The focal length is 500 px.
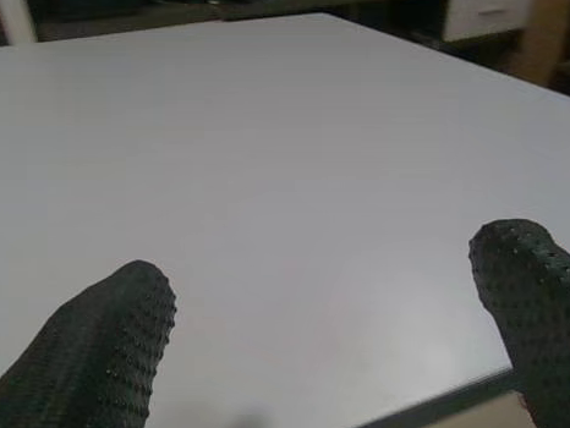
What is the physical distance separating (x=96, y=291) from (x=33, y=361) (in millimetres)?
18

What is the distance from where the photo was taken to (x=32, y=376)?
0.06 metres

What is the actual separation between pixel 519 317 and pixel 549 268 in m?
0.01

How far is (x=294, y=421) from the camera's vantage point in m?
0.17

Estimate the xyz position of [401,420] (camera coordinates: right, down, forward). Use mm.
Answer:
(42, 74, 175)

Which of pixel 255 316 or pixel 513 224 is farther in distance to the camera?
pixel 255 316

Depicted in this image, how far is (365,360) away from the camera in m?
0.19

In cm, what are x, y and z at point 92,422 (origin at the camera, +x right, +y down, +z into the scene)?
(-2.5, 2.7, 6.4)

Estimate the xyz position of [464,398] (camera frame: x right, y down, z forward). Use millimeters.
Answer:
(67, 69, 184)

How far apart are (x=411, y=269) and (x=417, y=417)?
78 millimetres

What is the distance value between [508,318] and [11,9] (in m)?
1.34

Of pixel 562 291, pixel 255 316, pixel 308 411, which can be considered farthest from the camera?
pixel 255 316

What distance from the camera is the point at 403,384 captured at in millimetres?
181

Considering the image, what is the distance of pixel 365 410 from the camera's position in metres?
0.17

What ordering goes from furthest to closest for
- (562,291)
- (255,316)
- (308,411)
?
1. (255,316)
2. (308,411)
3. (562,291)

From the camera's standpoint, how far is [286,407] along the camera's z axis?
174mm

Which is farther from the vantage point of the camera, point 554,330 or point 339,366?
point 339,366

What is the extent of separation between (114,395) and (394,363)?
0.14 metres

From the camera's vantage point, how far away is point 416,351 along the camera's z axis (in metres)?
0.19

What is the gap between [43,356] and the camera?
6.6 centimetres

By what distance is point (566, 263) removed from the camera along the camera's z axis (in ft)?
0.25

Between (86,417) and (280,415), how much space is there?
120 mm

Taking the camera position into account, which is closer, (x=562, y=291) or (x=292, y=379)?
(x=562, y=291)
